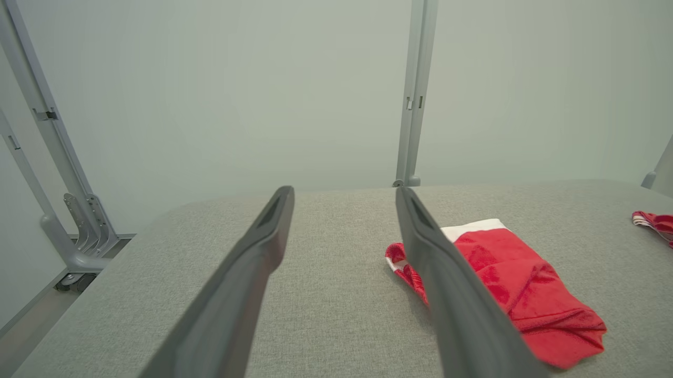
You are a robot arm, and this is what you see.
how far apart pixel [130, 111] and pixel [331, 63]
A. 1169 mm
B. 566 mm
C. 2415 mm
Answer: B
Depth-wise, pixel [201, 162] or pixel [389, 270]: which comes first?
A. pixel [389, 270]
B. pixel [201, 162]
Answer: A
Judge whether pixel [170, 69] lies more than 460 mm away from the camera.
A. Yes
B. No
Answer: A
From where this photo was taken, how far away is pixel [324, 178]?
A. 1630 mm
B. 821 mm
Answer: B
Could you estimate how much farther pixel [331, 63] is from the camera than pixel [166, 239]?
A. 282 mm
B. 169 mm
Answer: A
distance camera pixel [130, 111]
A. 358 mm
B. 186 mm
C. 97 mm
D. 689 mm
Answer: D
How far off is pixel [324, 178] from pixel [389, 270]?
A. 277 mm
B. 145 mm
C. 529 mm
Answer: C
